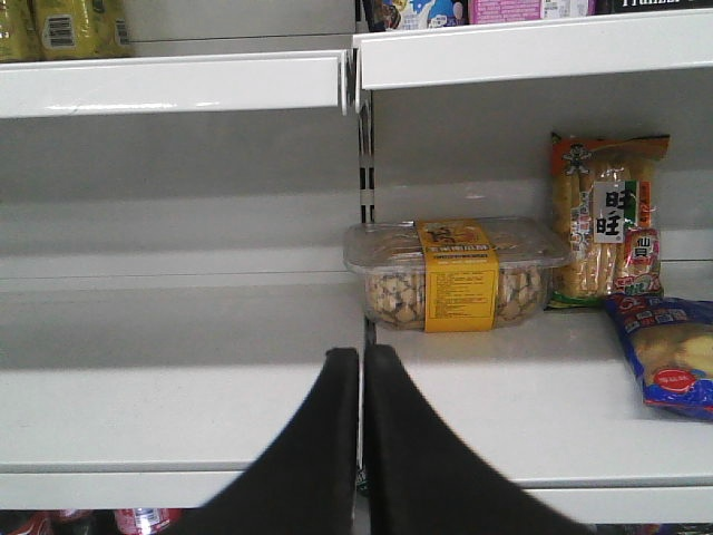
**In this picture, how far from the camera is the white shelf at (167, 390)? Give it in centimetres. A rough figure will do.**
53 cm

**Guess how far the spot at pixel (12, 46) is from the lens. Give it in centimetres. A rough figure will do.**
49 cm

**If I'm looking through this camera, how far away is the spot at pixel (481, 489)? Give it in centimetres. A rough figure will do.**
7 cm

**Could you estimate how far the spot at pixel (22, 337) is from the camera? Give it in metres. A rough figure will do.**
0.65 m

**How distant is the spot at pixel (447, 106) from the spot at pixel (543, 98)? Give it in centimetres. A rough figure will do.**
11 cm

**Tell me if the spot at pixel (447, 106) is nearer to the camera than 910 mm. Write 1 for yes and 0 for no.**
1

